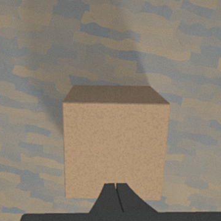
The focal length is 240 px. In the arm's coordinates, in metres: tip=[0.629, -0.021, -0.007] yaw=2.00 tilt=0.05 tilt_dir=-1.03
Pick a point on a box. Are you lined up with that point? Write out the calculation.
Box: at (114, 139)
Where the gripper would land: (112, 155)
Gap right in the image ≈ 0.002 m
Gap up in the image ≈ 0.014 m
Image right, in the arm's axes = (cos(yaw), sin(yaw)) = (cos(2.00), sin(2.00)) = (-0.416, 0.909)
Image up, in the arm's axes = (-sin(yaw), cos(yaw)) = (-0.909, -0.416)
Move = gap right * image right + gap up * image up = 0.002 * (-0.416, 0.909) + 0.014 * (-0.909, -0.416) = (-0.014, -0.004) m
New position = tip + move = (0.629, -0.021) + (-0.014, -0.004) = (0.615, -0.025) m
Distance to move = sqrt((-0.014)^2 + (-0.004)^2) = 0.015 m
Lined up (within 0.02 m)? 0.015 < 0.02, so yes
